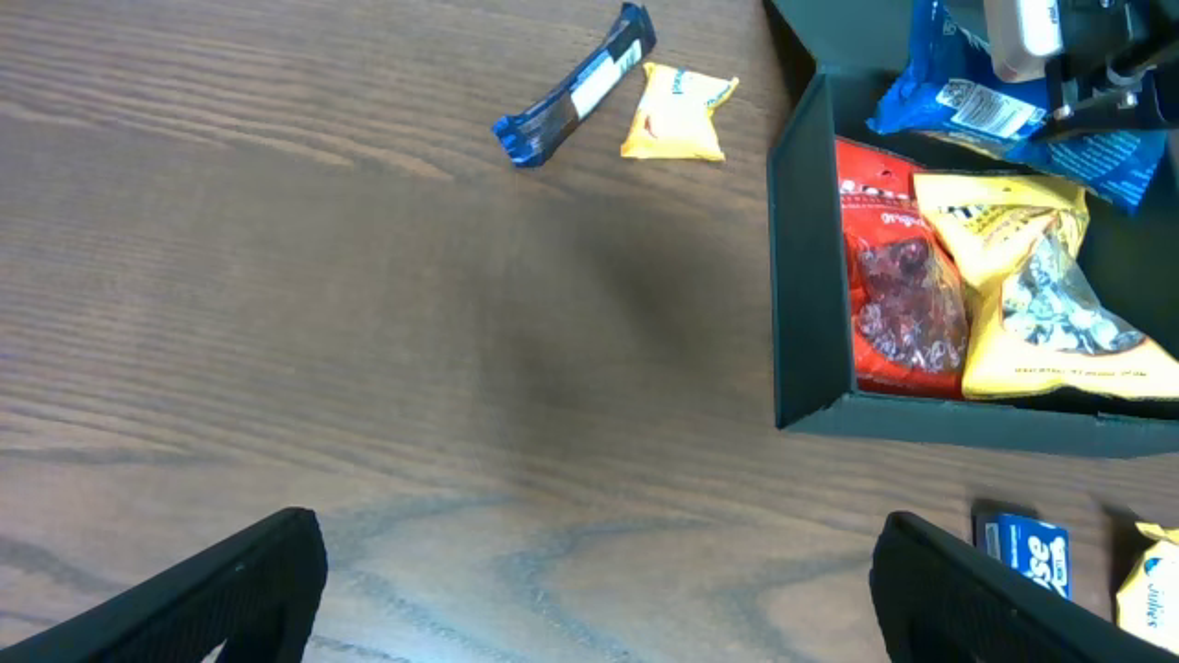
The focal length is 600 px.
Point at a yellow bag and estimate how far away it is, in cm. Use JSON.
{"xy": [673, 135], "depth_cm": 36.4}
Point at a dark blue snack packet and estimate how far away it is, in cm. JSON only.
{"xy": [529, 131], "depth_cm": 35.3}
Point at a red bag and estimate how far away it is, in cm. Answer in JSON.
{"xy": [910, 330], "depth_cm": 31.2}
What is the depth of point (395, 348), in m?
0.33
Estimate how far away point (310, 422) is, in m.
0.31
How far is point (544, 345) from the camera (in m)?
0.34
